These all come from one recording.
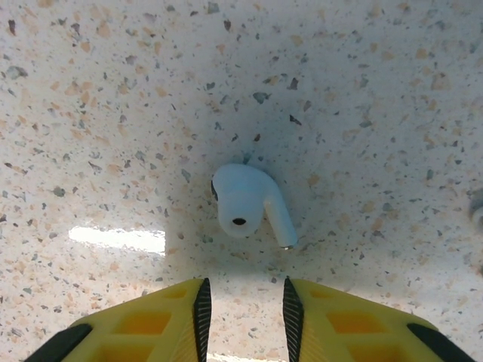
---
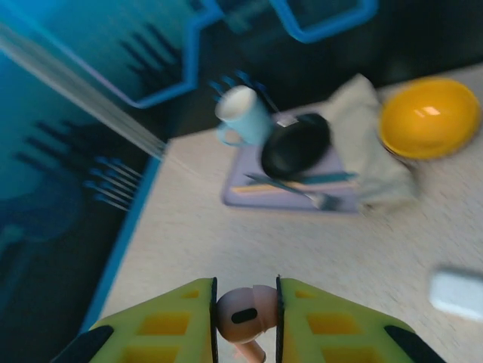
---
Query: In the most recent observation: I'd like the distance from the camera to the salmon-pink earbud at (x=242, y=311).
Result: Roughly 8.2 centimetres
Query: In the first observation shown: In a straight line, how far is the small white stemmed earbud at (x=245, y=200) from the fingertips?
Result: Roughly 3.3 centimetres
